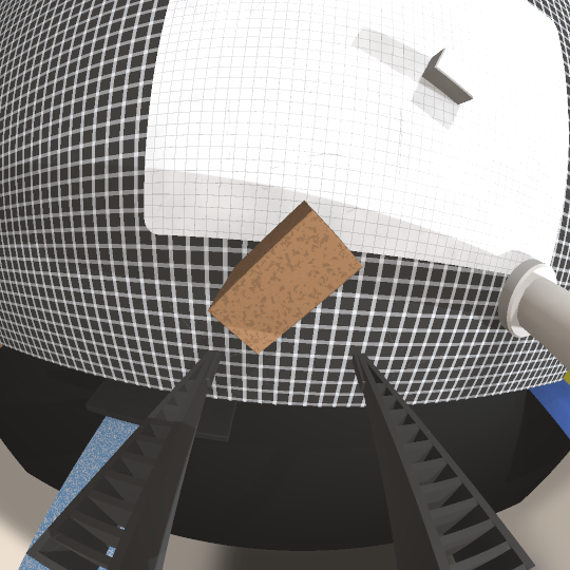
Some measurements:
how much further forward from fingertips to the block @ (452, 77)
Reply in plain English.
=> About 9.5cm along the axis.
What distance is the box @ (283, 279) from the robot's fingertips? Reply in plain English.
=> I'd put it at 4.3cm.
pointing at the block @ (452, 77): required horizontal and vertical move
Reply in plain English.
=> Move the gripper 12.8cm to the right and 17.2cm up.
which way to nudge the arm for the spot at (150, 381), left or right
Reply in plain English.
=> My answer: left.
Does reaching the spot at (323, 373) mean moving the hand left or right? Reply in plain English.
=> Hmm, right.
